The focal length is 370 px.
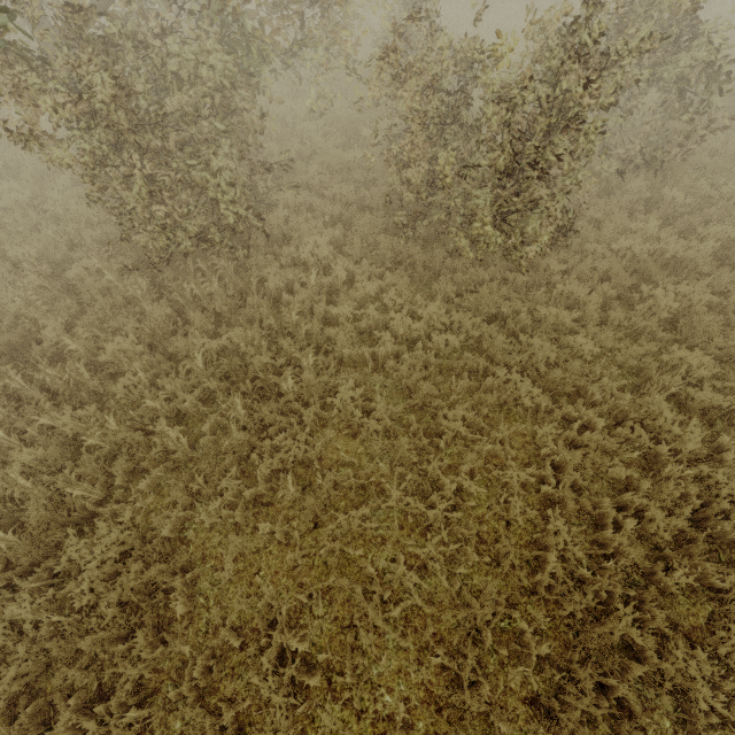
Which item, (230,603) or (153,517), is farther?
(153,517)

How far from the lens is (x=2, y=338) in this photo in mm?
5832

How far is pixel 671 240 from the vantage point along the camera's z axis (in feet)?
22.4

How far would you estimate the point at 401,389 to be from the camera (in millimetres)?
5879

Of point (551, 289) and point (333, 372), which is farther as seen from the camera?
point (551, 289)

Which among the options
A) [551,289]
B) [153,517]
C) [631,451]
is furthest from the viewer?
[551,289]

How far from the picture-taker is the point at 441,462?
17.2 ft

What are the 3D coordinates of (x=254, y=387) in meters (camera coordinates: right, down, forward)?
(-1.66, 0.30, 5.40)

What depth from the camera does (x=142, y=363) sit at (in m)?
5.85

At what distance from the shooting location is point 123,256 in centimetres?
686

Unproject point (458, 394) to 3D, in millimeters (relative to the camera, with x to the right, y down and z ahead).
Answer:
(1445, 427, 5816)

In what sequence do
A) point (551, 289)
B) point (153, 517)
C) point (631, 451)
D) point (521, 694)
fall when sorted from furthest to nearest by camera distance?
point (551, 289) → point (631, 451) → point (153, 517) → point (521, 694)

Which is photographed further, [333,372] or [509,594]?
[333,372]

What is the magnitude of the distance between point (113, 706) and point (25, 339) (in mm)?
5844

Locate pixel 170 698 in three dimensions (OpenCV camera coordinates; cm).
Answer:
(-210, 353, 391)

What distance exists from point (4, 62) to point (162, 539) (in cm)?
604

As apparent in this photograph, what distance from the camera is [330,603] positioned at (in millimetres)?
4344

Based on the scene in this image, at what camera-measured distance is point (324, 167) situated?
8.51 m

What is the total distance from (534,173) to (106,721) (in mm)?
7354

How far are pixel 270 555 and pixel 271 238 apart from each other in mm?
5961

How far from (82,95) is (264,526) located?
18.2 ft

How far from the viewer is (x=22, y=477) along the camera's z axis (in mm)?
4863

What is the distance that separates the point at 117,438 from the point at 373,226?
223 inches
